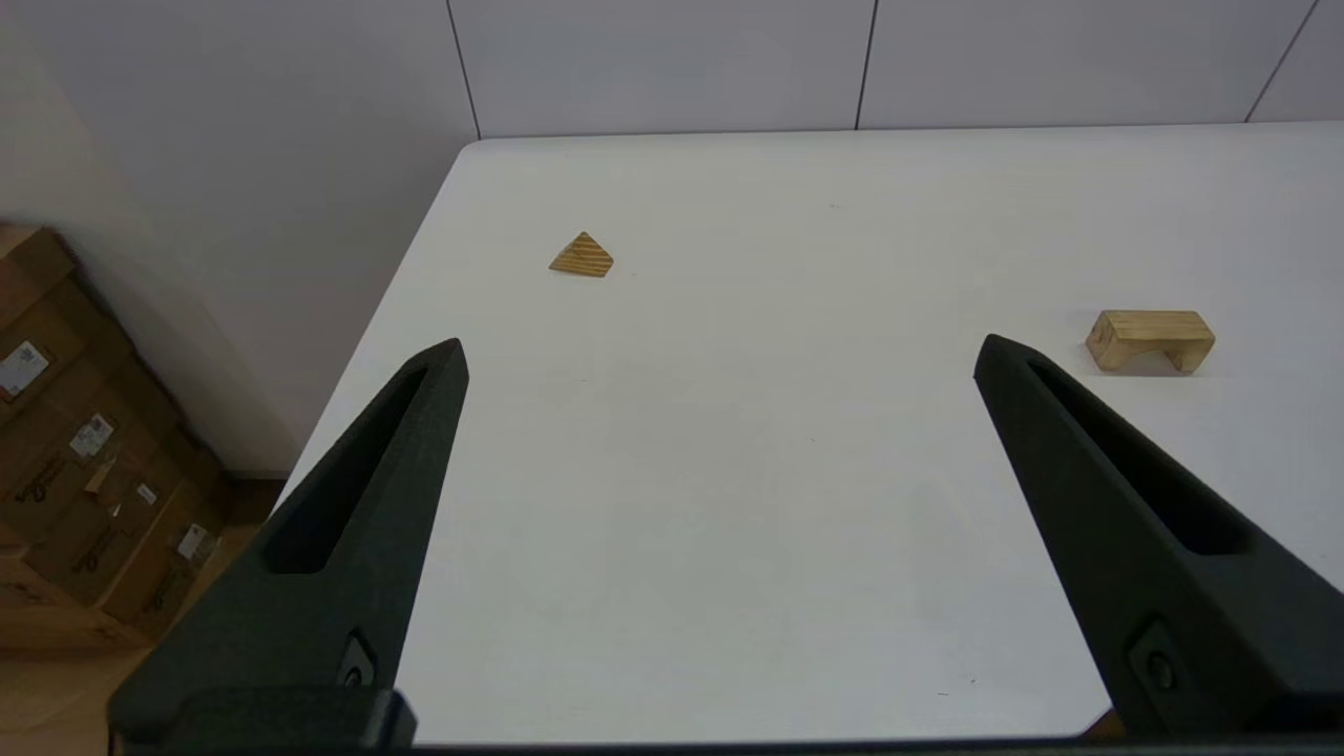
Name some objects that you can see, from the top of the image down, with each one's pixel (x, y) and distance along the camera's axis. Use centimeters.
wooden triangle block: [583, 255]; 56.0 cm
brown cardboard box: [33, 260]; 86.2 cm
brown cardboard box: [55, 330]; 90.1 cm
wooden bridge block: [1116, 336]; 43.0 cm
brown cardboard box: [55, 411]; 91.2 cm
brown cardboard box: [127, 418]; 103.3 cm
brown cardboard box: [146, 596]; 109.1 cm

